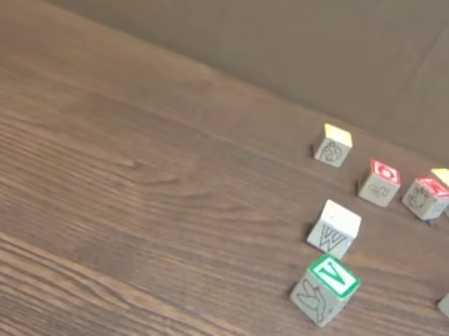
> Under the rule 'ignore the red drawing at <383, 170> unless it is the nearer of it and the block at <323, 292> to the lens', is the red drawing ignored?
yes
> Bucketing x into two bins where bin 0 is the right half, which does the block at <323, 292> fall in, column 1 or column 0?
column 0
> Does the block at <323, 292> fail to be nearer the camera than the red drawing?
no
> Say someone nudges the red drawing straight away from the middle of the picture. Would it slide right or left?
right
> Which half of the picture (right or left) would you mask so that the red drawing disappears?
right
